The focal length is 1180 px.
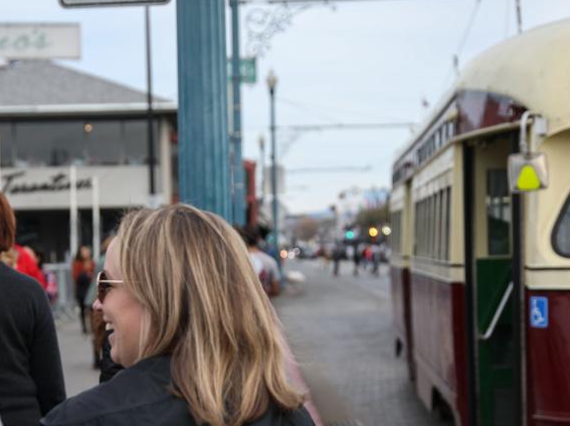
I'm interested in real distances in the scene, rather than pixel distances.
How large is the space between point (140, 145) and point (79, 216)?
3.50 metres

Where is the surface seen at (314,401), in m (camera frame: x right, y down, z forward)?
(0.35, 2.21, 13.79)

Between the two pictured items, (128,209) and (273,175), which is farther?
(273,175)

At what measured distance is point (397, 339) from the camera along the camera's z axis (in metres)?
16.7

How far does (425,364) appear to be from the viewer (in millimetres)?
10359

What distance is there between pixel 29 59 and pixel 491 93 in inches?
1619

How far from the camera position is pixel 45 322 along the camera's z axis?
4.23 metres

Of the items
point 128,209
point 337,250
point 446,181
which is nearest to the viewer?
point 128,209

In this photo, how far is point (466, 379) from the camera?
7753 mm

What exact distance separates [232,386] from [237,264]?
9.4 inches

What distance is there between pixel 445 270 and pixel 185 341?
6354 millimetres

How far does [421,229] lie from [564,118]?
443cm

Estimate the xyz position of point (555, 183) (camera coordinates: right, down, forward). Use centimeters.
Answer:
(147, -16, 652)

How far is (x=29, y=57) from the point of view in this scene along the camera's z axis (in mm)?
46168

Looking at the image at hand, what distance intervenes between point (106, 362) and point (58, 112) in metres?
37.7

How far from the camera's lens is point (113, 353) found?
2.34 meters

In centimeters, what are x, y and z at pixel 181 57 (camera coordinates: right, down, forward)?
(-51, -77, 586)

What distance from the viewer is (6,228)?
4.25 metres

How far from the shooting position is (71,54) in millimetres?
46090

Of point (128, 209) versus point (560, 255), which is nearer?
point (128, 209)

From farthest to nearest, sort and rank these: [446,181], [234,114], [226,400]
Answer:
[234,114], [446,181], [226,400]

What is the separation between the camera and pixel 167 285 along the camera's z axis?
7.28 feet
